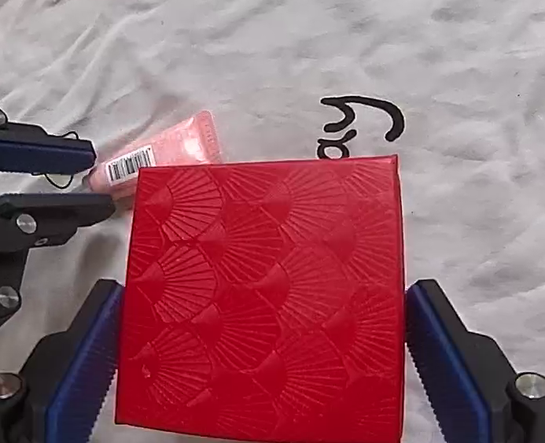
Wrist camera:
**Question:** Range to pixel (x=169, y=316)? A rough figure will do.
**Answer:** Approx. 0.11 metres.

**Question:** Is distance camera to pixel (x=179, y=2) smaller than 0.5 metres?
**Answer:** Yes.

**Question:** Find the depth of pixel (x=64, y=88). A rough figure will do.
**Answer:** Approx. 0.21 metres.

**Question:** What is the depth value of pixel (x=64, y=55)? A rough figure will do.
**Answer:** Approx. 0.22 metres.

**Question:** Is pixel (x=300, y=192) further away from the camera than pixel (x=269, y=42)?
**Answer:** No.

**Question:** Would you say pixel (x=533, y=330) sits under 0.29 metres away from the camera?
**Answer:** Yes.

